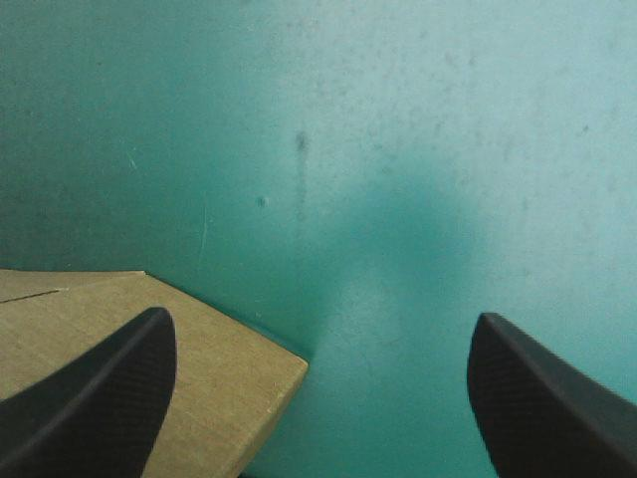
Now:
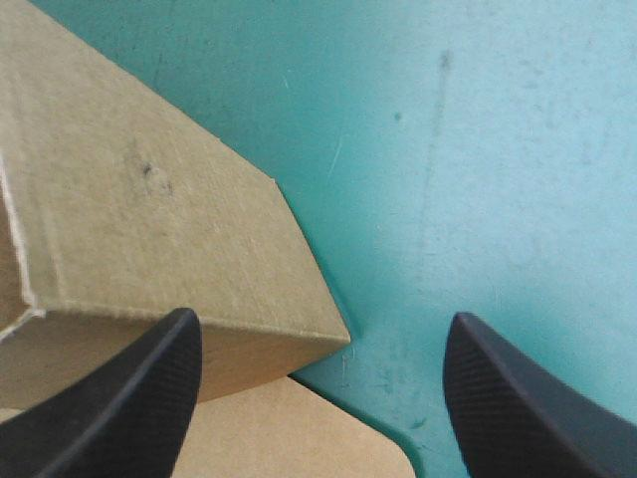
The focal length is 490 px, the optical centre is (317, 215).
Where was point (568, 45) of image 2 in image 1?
[419, 129]
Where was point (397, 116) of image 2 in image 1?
[261, 200]
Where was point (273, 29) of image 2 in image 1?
[106, 97]
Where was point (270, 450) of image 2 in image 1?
out of view
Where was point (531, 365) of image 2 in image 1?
on the gripper
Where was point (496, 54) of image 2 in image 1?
[351, 136]
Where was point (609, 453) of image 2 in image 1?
on the gripper
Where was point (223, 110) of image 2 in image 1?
[66, 193]
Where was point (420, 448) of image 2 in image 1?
out of view
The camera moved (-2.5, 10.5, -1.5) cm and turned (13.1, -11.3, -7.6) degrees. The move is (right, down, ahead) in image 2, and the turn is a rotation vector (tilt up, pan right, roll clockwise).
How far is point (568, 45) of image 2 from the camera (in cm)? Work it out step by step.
Match in image 1: (419, 129)
Lens distortion: small
With the camera's turn undone = (419, 129) rotated by (-13.1, 11.3, 7.6) degrees = (528, 262)
Parallax in y = 262 - 45 = 217 px
Pixels from centre = 262 - 215 = 47 px
Depth = (focal length * move down - pixels from centre * move ahead) / parallax = (490 * 10.5 - 47 * (-1.5)) / 217 = (5145 - (-70.5)) / 217 = 5215.5 / 217 = 24.0 cm
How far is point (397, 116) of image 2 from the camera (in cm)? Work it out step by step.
Match in image 1: (261, 200)
Lens distortion: small
With the camera's turn undone = (261, 200) rotated by (-13.1, 11.3, 7.6) degrees = (353, 312)
Parallax in y = 312 - 116 = 196 px
Pixels from centre = 312 - 215 = 97 px
Depth = (focal length * move down - pixels from centre * move ahead) / parallax = (490 * 10.5 - 97 * (-1.5)) / 196 = (5145 - (-145.5)) / 196 = 5290.5 / 196 = 27.0 cm
